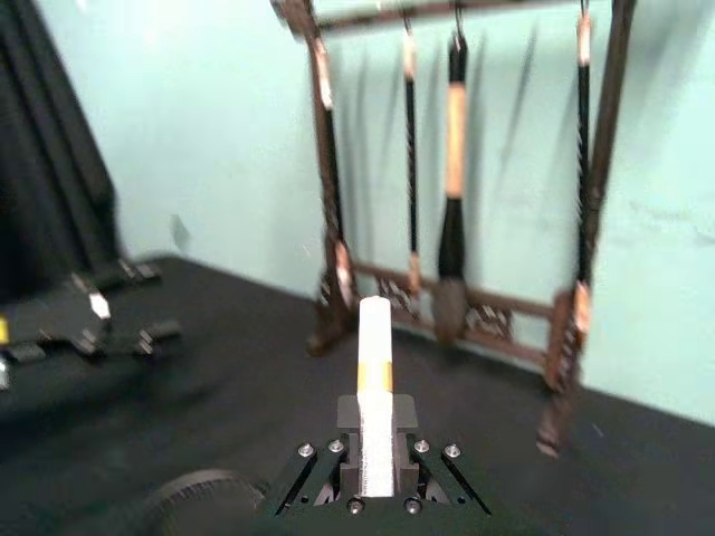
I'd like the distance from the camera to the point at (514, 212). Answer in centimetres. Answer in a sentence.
From the lens, the point at (514, 212) is about 40.2 cm away.
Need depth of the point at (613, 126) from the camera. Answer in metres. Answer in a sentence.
The point at (613, 126) sits 0.285 m from the camera.
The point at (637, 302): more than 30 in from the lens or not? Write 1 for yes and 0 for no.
0
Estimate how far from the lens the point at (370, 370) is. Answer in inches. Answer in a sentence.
Seen from the camera, the point at (370, 370) lies at a depth of 6.4 in.
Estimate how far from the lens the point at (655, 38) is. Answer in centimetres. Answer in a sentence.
In camera coordinates, the point at (655, 38) has a depth of 29.6 cm.
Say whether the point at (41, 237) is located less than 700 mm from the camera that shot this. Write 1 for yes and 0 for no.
0
